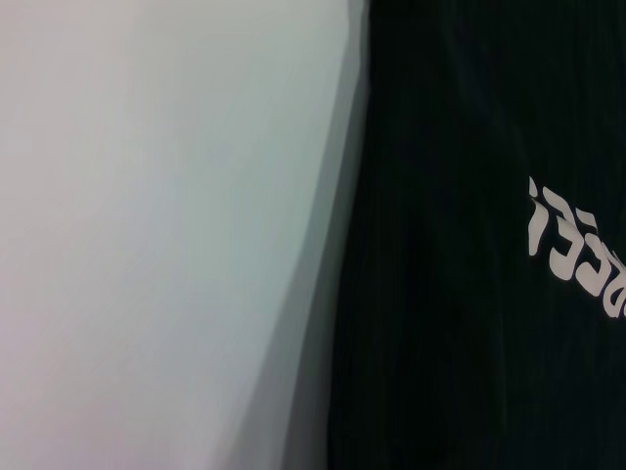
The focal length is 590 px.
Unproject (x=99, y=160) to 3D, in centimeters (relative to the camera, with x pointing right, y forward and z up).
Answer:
(-5.3, 15.3, 2.0)

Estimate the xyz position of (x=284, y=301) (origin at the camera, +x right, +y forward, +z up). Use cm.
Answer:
(-0.7, 19.1, -2.0)

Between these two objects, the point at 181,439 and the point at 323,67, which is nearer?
the point at 181,439

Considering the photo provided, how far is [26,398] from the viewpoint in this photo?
13.2 cm

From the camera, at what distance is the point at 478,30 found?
30.8 cm

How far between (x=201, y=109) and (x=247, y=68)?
0.027 meters

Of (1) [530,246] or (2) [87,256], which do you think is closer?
(2) [87,256]

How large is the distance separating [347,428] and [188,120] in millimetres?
113

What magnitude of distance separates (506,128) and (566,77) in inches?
4.70

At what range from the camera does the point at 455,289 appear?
0.242 metres

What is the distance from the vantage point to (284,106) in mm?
205

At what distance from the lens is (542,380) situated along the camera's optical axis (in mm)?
296

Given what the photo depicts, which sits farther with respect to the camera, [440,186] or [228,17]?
[440,186]

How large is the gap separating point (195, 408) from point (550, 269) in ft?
0.734

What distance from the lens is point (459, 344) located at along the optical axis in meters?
0.238

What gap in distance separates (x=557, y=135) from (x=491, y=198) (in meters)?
0.117

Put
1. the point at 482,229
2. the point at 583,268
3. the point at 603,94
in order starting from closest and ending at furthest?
the point at 482,229 → the point at 583,268 → the point at 603,94

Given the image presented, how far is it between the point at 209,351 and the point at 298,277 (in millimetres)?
43

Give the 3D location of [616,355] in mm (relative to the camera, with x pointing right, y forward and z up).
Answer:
(189, 365, -71)

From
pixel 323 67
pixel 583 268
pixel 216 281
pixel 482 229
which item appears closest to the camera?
pixel 216 281

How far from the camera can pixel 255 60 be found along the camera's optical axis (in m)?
0.199

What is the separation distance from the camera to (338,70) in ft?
0.757

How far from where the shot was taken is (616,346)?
0.368 meters
